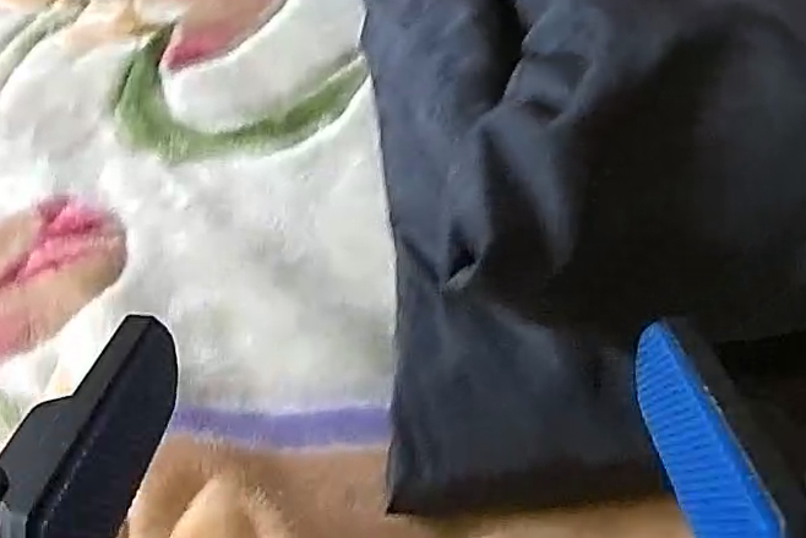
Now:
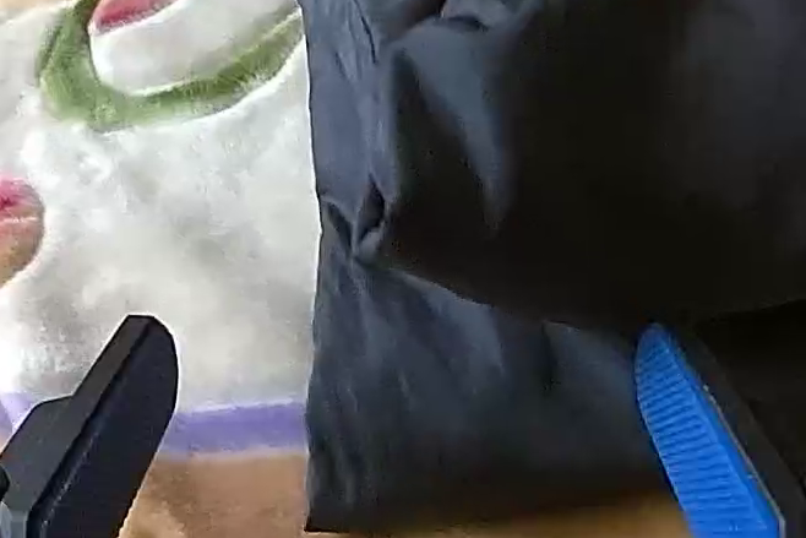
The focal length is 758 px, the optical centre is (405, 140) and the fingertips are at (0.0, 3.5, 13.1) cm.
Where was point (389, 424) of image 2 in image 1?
[461, 424]
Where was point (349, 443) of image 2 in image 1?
[428, 438]
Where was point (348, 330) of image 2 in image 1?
[426, 343]
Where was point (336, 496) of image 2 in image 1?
[415, 482]
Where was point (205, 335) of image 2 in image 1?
[285, 346]
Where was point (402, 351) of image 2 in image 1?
[473, 361]
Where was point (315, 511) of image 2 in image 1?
[397, 495]
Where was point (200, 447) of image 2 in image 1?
[286, 443]
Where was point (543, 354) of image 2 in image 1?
[595, 359]
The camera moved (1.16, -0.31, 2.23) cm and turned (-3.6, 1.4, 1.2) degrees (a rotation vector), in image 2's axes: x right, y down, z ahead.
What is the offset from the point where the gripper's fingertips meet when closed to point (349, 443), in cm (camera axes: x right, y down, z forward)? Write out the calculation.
Same point in image 1: (428, 438)
Lens distortion: too large to triangulate
Depth ~ 11.9 cm
Right of the camera ~ -0.9 cm
Down from the camera ~ 5.0 cm
Offset = (right, down, depth) - fingertips = (-0.9, 5.0, 11.9) - (0.0, 3.5, 13.1) = (-0.9, 1.5, -1.2) cm
Would closing now pinch that exact spot? maybe
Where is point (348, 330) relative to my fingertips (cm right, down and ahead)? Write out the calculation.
Same point in image 1: (426, 343)
Lens distortion: small
Corrected for the turn = (426, 343) rotated by (3.6, -1.4, -1.2) degrees = (411, 292)
Parallax in x = 411 - 348 = 63 px
Pixels from centre = 411 - 405 = 6 px
Depth = (focal length * move right - pixels from centre * move ahead) / parallax = (758 * 1.16 - 6 * 2.23) / 63 = (879.28 - 13.38) / 63 = 865.9 / 63 = 13.7 cm
Right of the camera = (x - centre x) * depth / focal length = (348 - 405) * 13.7 / 758 = -1.0 cm
Down from the camera = (y - centre y) * depth / focal length = (330 - 140) * 13.7 / 758 = 3.4 cm
Offset = (right, down, depth) - fingertips = (-1.0, 3.4, 13.7) - (0.0, 3.5, 13.1) = (-1.0, -0.1, 0.6) cm
Would closing now pinch that exact spot? maybe
